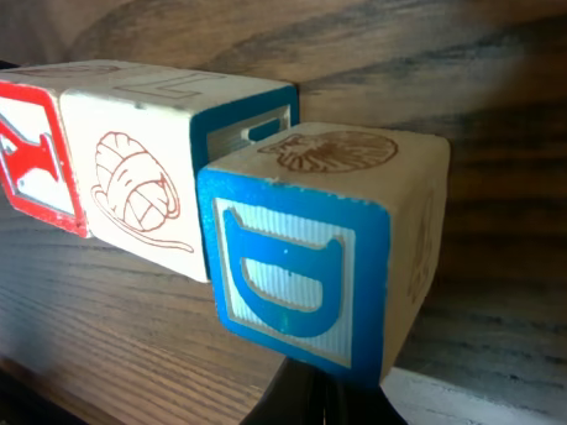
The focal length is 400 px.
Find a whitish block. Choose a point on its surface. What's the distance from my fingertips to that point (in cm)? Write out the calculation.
Where the fingertips would meet: at (321, 348), depth ≈ 9.5 cm
Whitish block: at (321, 200), depth ≈ 4.9 cm
Ahead = object depth - fingertip depth = 4.9 - 9.5 = -4.6 cm
Right of the fingertips ≈ 0.0 cm
Down from the fingertips ≈ -3.5 cm
Straight-line distance = sqrt(ahead^2 + right^2 + down^2) = sqrt((-4.6)^2 + 0.0^2 + (-3.5)^2) = 5.8 cm
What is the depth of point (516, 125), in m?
0.063
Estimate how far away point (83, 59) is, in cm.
10.8
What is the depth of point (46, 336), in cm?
20.2
